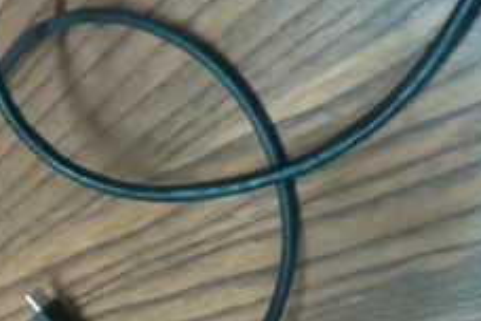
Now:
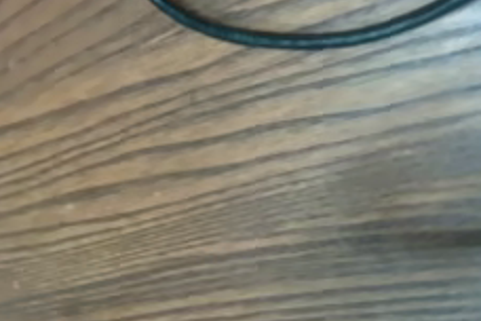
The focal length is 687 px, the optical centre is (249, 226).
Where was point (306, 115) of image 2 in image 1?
[251, 268]
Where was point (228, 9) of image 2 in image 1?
[154, 171]
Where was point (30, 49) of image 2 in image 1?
out of view
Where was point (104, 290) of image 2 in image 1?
out of view
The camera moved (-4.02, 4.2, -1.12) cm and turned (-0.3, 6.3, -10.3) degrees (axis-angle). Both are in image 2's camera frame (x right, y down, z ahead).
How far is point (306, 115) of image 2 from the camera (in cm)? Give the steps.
Same point in image 1: (251, 268)
Lens distortion: small
Without the rotation = (251, 268) rotated by (0.3, -6.3, 10.3) degrees = (168, 258)
Parallax in y = 258 - 115 = 143 px
Pixels from centre = 258 - 226 = 32 px
Depth = (focal length · move down - pixels from centre · move ahead) / parallax = (687 · 4.2 - 32 · (-1.12)) / 143 = (2885.4 - (-35.84)) / 143 = 2921.24 / 143 = 20.4 cm
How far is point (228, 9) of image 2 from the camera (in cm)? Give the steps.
Same point in image 1: (154, 171)
Lens distortion: small
Without the rotation = (154, 171) rotated by (0.3, -6.3, 10.3) degrees = (88, 143)
Parallax in x = 88 - 228 = -140 px
Pixels from centre = 88 - 249 = -161 px
Depth = (focal length · move right - pixels from centre · move ahead) / parallax = (687 · (-4.02) - (-161) · (-1.12)) / (-140) = (-2761.74 - 180.32) / (-140) = -2942.06 / (-140) = 21.0 cm
